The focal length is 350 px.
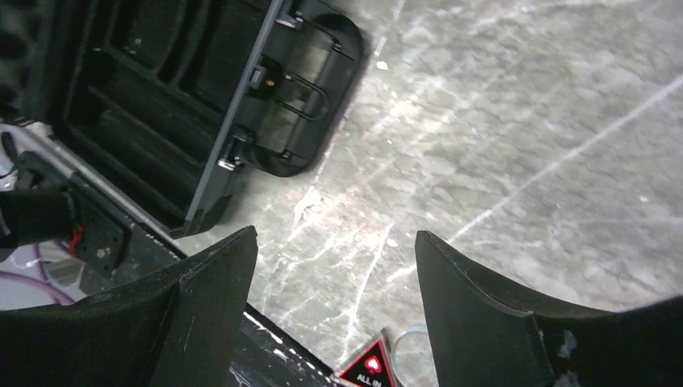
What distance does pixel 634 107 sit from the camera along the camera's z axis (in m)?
0.222

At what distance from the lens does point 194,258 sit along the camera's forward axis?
10.5 centimetres

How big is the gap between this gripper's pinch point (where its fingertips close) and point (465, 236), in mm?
153

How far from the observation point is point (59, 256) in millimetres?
442

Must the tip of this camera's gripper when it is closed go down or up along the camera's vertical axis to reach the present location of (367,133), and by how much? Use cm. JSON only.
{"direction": "up", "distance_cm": 6.7}

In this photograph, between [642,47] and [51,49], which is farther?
[51,49]

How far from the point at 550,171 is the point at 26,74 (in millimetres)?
486

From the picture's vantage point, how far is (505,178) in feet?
0.831

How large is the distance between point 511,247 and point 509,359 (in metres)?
0.215

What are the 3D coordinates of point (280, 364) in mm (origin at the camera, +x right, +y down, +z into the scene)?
(-65, 168, 338)

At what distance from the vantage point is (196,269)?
0.094 m

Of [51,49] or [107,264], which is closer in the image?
[51,49]

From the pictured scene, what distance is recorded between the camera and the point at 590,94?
23.0cm

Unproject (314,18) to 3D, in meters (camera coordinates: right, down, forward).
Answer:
(-0.025, -0.130, 0.260)

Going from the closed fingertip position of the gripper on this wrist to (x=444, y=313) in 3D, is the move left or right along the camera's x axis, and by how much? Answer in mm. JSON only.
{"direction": "right", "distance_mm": 34}

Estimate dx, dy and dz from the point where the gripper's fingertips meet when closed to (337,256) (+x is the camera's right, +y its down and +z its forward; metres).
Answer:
(-0.003, 0.038, 0.158)

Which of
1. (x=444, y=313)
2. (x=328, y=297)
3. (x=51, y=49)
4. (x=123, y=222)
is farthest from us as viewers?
(x=123, y=222)

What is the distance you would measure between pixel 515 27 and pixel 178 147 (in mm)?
300

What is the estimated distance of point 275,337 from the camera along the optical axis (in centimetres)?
33.9

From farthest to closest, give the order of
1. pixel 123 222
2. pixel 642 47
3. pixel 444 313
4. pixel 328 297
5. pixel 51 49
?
pixel 123 222
pixel 51 49
pixel 328 297
pixel 642 47
pixel 444 313

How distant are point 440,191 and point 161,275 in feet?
0.712

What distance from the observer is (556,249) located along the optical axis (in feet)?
0.805

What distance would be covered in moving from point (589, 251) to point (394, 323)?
0.511ft

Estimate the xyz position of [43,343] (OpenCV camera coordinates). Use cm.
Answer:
(-4.3, 2.1, 4.8)

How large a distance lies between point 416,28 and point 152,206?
278 mm

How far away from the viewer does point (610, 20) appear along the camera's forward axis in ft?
0.731

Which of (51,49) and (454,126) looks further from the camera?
(51,49)
